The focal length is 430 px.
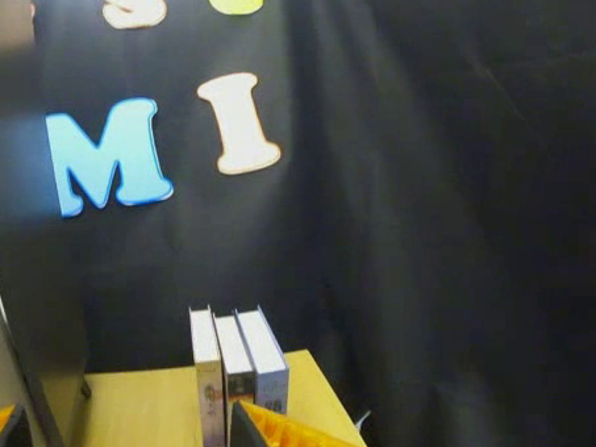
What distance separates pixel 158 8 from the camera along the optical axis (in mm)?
993

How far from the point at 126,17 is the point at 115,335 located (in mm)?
951

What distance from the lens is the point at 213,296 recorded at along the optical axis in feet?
2.977

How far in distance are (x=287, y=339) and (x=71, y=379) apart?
0.581 metres

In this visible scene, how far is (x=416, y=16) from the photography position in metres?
0.809

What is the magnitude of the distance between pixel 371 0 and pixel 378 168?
1.563 feet

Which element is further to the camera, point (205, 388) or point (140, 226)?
point (140, 226)

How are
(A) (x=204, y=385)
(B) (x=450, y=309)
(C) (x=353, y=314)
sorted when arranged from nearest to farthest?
(A) (x=204, y=385)
(B) (x=450, y=309)
(C) (x=353, y=314)

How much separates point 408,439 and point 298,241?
582 mm

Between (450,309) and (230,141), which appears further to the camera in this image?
(230,141)

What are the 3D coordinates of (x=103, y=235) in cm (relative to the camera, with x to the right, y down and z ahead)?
(-42.1, 3.2, 83.9)

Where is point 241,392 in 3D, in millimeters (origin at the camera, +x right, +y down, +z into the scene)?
(-45, 193, 393)

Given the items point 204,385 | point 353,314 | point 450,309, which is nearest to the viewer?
point 204,385

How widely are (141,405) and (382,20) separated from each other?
102.8 cm

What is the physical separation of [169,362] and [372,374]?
463 mm

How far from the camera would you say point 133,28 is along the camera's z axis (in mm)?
955

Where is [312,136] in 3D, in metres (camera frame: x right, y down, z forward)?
(0.045, -0.239, 1.020)

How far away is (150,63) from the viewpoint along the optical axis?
0.954 meters

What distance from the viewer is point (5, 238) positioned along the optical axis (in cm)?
31.1

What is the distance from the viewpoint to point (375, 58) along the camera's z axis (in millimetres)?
910

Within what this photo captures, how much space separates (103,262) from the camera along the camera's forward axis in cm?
83.0

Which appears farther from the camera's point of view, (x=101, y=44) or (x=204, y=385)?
(x=101, y=44)

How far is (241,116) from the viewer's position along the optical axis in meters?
0.989
